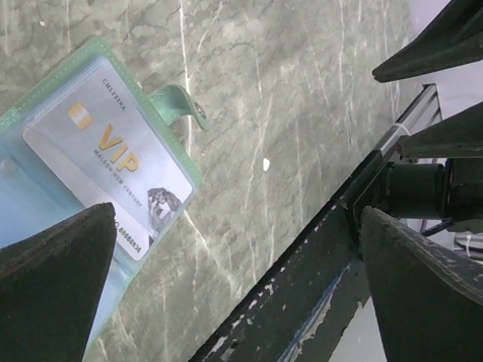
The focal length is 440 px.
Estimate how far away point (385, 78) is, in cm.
21.7
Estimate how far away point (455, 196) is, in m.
0.427
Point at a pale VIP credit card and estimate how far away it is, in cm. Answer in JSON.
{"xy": [89, 135], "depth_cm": 20.5}
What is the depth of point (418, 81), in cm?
65.2
